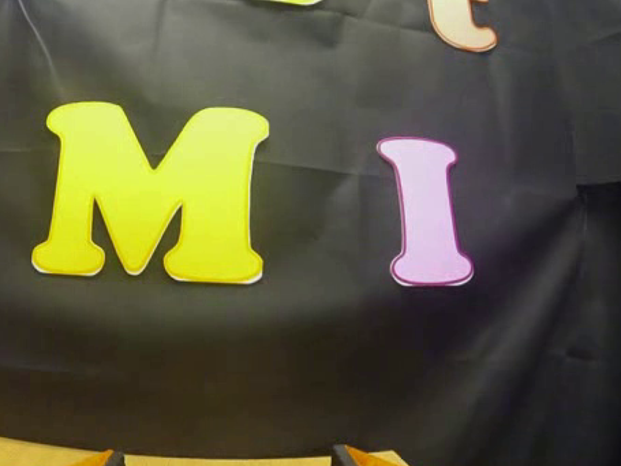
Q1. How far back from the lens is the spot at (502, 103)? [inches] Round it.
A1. 35 in or so.

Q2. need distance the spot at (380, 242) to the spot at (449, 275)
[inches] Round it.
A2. 6 in

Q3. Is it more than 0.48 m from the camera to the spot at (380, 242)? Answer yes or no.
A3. yes

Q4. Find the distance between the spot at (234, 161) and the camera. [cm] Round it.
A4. Looks like 68 cm.

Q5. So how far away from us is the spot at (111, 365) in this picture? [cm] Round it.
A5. Roughly 59 cm.

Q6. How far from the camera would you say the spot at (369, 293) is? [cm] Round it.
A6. 72 cm or so.

